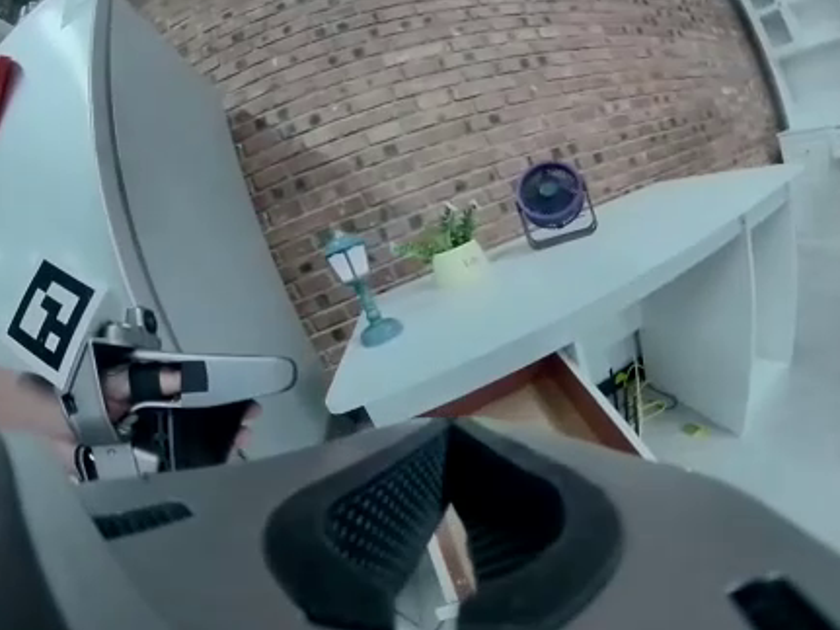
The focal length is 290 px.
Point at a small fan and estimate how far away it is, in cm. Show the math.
Pixel: (552, 196)
Opposite edges: (519, 214), (587, 191)
Apparent span = √((587 - 519)² + (214 - 191)²) = 72 px
True span ≈ 15.7 cm
Distance = focal length × true span / apparent span = 290 × 15.7 / 72 = 63.2 cm
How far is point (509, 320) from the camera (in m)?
0.376
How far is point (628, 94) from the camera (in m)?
0.985
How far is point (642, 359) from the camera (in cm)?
102.3
